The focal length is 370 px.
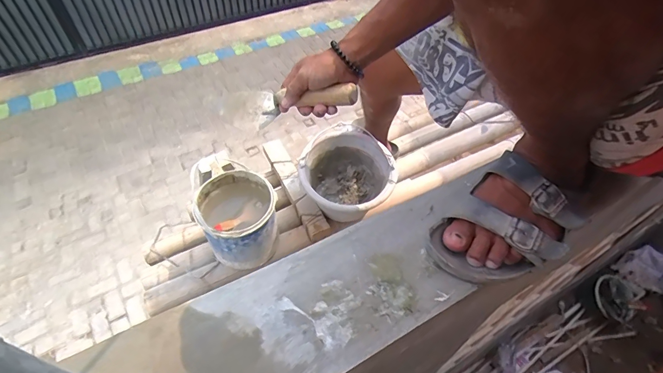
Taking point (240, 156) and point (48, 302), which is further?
point (240, 156)

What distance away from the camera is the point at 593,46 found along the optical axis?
0.616ft

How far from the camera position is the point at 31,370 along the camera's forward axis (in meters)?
0.167

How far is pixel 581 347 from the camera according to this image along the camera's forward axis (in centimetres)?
183.6

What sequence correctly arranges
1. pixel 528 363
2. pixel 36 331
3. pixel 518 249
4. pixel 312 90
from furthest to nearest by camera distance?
1. pixel 36 331
2. pixel 528 363
3. pixel 312 90
4. pixel 518 249

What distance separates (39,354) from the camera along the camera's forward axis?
1.988 metres

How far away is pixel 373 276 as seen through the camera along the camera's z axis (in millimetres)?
392

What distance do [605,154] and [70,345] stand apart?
255.5 cm

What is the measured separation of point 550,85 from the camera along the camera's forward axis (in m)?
0.216

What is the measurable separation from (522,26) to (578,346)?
2181 mm

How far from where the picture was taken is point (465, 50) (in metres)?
0.488

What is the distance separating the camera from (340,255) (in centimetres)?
40.7

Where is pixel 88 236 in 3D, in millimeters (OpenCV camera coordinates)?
(-1587, 326, 2415)

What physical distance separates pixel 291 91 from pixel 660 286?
2439 mm

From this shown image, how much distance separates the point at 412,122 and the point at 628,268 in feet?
5.646

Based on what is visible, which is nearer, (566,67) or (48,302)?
(566,67)

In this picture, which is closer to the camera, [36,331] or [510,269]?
[510,269]

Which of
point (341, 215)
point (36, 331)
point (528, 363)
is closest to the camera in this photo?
point (341, 215)

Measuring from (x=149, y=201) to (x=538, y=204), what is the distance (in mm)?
2688

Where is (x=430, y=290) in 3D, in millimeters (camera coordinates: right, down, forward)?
(102, 108, 383)

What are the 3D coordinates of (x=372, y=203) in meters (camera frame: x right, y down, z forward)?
(0.098, 0.040, 0.882)

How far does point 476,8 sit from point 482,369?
1.960m

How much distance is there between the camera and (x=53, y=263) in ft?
7.399
